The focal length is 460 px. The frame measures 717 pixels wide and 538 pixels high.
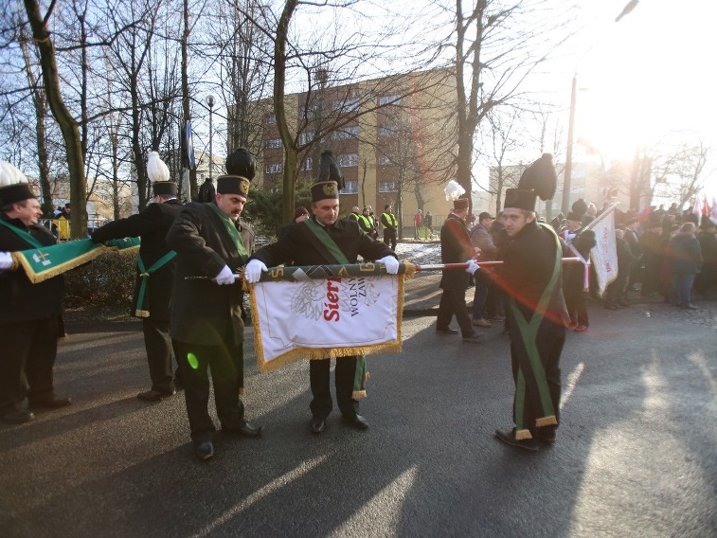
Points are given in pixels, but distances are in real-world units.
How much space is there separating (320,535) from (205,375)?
1518mm

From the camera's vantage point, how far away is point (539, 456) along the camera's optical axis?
353 cm

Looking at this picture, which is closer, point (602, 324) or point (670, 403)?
point (670, 403)

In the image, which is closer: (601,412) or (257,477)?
(257,477)

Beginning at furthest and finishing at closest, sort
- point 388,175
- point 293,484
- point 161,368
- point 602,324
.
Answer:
point 388,175
point 602,324
point 161,368
point 293,484

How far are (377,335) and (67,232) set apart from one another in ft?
46.4

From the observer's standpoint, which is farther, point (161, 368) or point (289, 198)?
point (289, 198)

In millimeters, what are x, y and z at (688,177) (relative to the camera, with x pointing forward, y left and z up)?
(36356, -25758, 7159)

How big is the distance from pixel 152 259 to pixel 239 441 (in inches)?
79.4

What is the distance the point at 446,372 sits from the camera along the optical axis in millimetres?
5488

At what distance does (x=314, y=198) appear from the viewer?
379 cm

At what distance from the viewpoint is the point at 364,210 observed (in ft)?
50.3

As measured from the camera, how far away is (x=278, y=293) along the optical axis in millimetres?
3622

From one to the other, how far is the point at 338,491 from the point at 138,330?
5.49 meters

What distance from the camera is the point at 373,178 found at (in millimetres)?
42982

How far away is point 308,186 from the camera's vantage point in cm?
1567

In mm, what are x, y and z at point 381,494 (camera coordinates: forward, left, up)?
(2958, -145, -1460)

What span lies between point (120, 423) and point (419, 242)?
2236cm

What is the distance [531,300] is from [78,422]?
158 inches

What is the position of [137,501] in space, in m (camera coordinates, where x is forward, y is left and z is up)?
(2.84, 1.39, -1.46)

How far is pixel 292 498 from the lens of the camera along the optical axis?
2.90m

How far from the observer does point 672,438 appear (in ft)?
12.7

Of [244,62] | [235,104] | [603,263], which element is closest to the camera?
[603,263]
